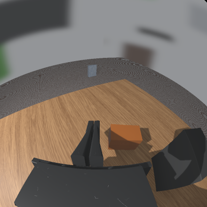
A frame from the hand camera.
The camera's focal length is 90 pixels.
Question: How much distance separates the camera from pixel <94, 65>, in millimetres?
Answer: Around 2431mm.

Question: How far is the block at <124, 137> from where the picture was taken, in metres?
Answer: 0.127m from the camera.

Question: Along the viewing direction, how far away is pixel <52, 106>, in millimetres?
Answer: Close to 215mm.

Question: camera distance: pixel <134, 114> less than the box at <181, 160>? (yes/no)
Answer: No.

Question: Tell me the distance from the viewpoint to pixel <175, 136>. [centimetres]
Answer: Its depth is about 16.6cm.

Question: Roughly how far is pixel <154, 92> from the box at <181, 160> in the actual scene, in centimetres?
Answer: Around 254.8cm, point to point.

